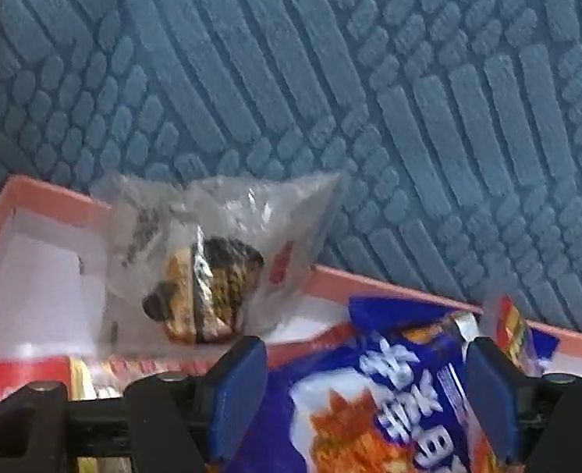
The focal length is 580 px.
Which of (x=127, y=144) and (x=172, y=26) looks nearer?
(x=172, y=26)

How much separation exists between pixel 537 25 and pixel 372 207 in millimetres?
95

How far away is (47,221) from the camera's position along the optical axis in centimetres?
22.4

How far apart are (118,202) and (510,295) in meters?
0.181

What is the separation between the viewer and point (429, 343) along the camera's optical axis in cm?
20.6

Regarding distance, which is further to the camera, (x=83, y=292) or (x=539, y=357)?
(x=539, y=357)

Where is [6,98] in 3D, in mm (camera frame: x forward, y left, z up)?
(181, 100, 46)

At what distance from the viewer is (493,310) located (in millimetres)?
246

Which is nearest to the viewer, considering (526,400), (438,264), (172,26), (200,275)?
(526,400)

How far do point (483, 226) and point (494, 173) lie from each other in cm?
2.6

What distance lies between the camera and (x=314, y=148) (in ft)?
0.691

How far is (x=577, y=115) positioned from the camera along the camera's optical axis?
194 mm

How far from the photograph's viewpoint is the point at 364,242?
24.2cm

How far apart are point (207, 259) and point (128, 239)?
0.095 feet

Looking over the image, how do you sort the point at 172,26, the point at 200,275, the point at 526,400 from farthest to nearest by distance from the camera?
the point at 200,275 → the point at 172,26 → the point at 526,400

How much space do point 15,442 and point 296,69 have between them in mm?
142

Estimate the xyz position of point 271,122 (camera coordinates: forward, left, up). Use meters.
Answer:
(0.200, 0.007, 0.039)

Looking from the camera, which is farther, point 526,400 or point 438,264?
point 438,264

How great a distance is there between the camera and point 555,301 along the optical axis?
10.37 inches

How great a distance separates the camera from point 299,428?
17.8cm

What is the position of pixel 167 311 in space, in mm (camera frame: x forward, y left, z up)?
(196, 43, -26)

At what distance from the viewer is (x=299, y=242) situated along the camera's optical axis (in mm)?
218

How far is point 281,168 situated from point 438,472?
5.05 inches
